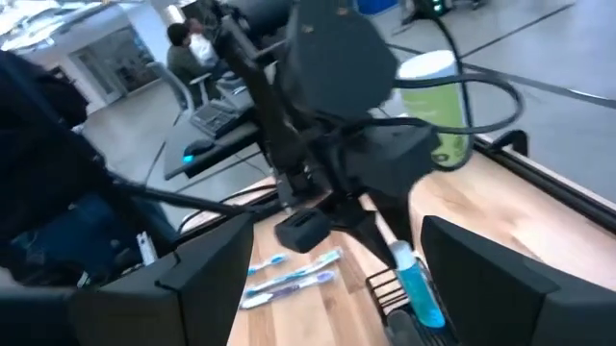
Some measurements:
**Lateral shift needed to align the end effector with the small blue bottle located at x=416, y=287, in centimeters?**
9.3 cm to the right or so.

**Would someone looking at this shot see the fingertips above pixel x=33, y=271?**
Yes.

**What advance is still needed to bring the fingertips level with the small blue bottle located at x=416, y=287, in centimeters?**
It's 14.7 cm.

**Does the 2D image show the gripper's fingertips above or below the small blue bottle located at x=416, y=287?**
In the 2D image, the gripper's fingertips are above the small blue bottle located at x=416, y=287.

